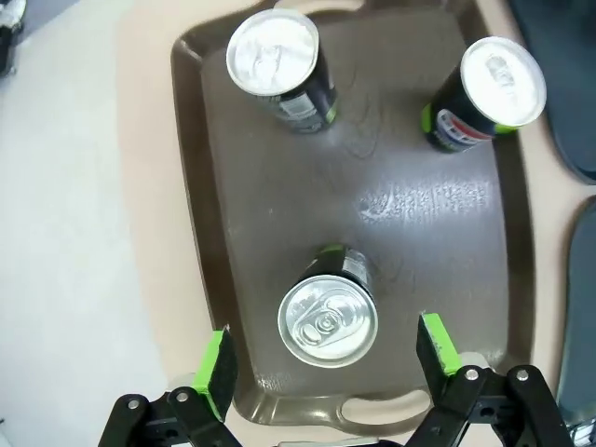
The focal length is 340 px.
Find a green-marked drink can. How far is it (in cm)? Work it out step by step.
Location: (328, 320)
Opposite edges: (298, 281), (374, 341)
Apparent span = √((374 − 298)² + (341 − 281)²) = 97 px
Real span ≈ 5.2 cm
Depth = focal length × real span ÷ apparent span = 340 × 5.2 ÷ 97 = 18.2 cm
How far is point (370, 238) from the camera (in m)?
0.283
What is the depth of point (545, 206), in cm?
25.2
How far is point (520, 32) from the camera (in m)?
0.238
